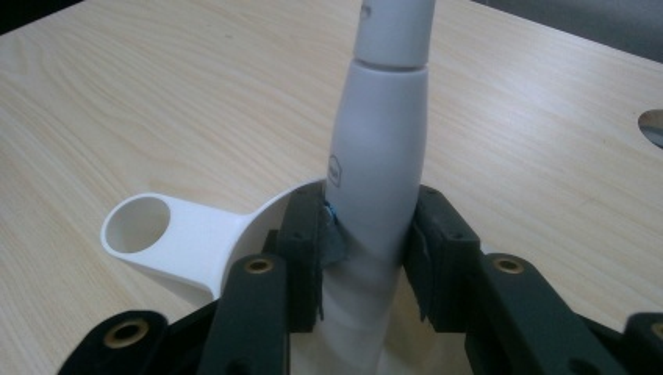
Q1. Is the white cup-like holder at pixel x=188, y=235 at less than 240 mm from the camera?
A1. yes

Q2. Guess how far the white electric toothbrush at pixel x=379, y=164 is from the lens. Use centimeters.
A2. 8.1 cm

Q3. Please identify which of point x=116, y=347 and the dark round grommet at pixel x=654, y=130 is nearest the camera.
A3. point x=116, y=347

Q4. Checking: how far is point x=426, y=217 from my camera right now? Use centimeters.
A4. 8.6 cm

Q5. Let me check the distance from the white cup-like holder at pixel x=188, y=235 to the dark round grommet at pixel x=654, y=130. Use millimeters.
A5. 343 mm

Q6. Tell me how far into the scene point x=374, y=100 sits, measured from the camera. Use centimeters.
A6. 7.7 cm

